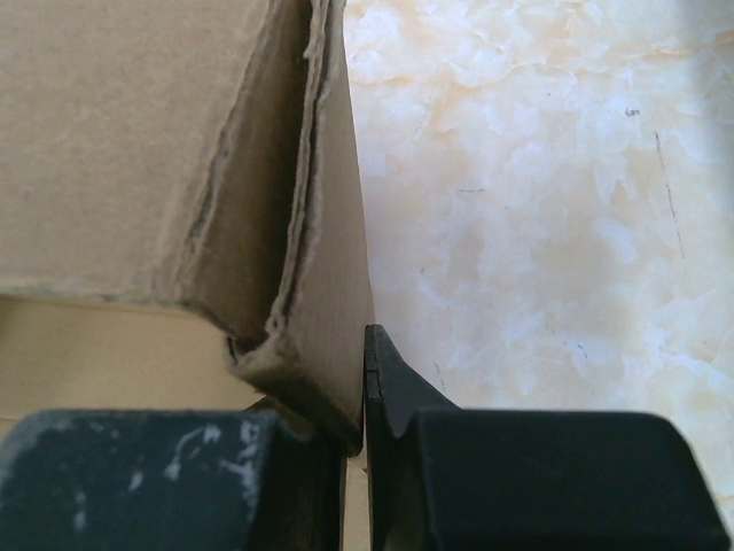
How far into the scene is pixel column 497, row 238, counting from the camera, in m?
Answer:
Around 0.22 m.
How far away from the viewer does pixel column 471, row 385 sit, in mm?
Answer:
Around 210 mm.
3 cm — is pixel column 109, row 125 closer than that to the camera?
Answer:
No.
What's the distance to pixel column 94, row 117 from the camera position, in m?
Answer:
Around 0.06 m.
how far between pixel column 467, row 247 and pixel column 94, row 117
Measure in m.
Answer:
Around 0.18 m.
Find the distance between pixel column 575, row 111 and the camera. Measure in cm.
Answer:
Around 23 cm.
